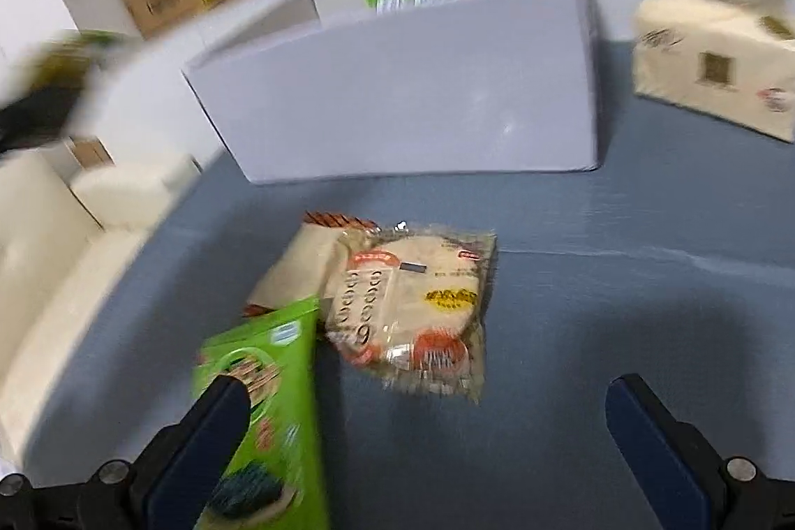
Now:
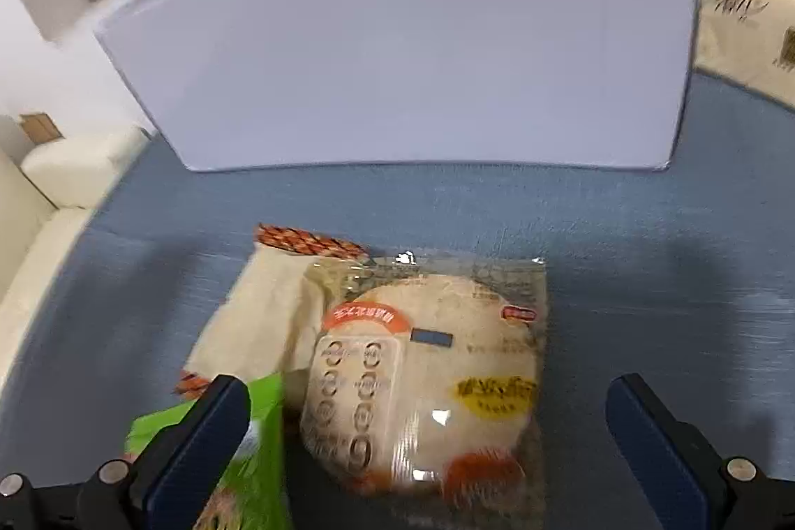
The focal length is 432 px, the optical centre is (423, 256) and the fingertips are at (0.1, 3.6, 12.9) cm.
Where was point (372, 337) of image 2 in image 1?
[376, 268]
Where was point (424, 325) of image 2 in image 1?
[409, 261]
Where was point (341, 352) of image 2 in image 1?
[356, 279]
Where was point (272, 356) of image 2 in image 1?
[311, 287]
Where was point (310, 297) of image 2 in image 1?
[338, 252]
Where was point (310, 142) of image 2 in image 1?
[342, 158]
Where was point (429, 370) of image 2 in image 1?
[410, 286]
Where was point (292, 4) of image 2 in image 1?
[330, 66]
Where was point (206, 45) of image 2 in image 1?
[270, 90]
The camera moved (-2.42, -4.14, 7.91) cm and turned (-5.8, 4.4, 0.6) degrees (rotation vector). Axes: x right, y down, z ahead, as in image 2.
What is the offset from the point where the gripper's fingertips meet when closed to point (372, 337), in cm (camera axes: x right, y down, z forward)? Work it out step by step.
Match in image 1: (376, 268)
Lens distortion: small
With the camera's turn undone = (376, 268) rotated by (5.8, -4.4, -0.6) degrees = (342, 225)
Disparity in y = 225 - 337 = -112 px
Pixels from centre = 225 - 256 = -31 px
Depth = (focal length * move down - pixels from centre * move ahead) / disparity = (432 * (-4.14) - (-31) * 7.91) / (-112) = (-1788.48 - (-245.21)) / (-112) = -1543.27 / (-112) = 13.8 cm
Right of the camera = (x - centre x) * depth / focal length = (372 - 423) * 13.8 / 432 = -1.6 cm
Down from the camera = (y - centre y) * depth / focal length = (337 - 256) * 13.8 / 432 = 2.6 cm
From the fingertips = (right, down, depth) - fingertips = (-1.6, 2.6, 13.8) - (0.1, 3.6, 12.9) = (-1.7, -1.0, 0.9) cm
Is that point where the fingertips would close? maybe
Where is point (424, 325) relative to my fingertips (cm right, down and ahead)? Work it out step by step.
Match in image 1: (409, 261)
Lens distortion: small
With the camera's turn undone = (409, 261) rotated by (5.8, -4.4, -0.6) degrees = (375, 217)
Disparity in y = 217 - 325 = -108 px
Pixels from centre = 217 - 256 = -39 px
Depth = (focal length * move down - pixels from centre * move ahead) / disparity = (432 * (-4.14) - (-39) * 7.91) / (-108) = (-1788.48 - (-308.49)) / (-108) = -1479.99 / (-108) = 13.7 cm
Right of the camera = (x - centre x) * depth / focal length = (424 - 423) * 13.7 / 432 = 0.0 cm
Down from the camera = (y - centre y) * depth / focal length = (325 - 256) * 13.7 / 432 = 2.2 cm
From the fingertips = (right, down, depth) - fingertips = (0.0, 2.2, 13.7) - (0.1, 3.6, 12.9) = (-0.1, -1.4, 0.8) cm
Is that point where the fingertips would close? maybe
